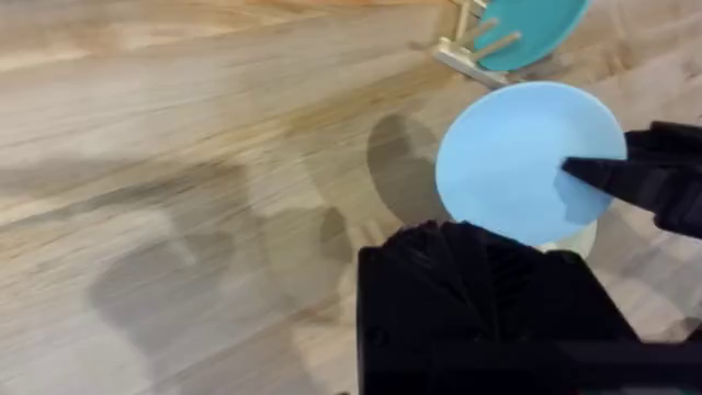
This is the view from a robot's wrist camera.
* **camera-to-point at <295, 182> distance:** 13 inches
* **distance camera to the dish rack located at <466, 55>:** 16 inches
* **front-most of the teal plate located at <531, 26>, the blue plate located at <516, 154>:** The blue plate
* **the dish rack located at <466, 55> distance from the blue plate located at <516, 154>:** 7 inches
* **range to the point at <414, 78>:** 15 inches
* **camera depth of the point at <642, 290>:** 20 inches
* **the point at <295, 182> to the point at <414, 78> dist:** 6 inches
